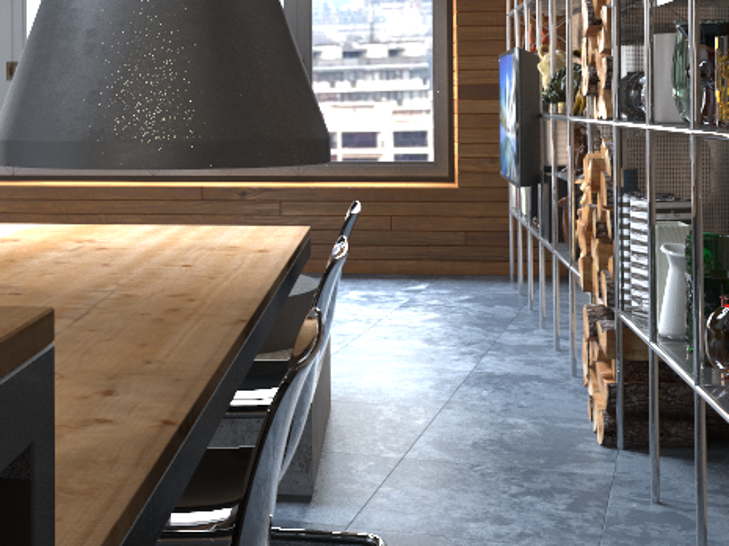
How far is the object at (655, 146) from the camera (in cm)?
448.8
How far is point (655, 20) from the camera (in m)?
4.259
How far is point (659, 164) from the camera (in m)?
4.256
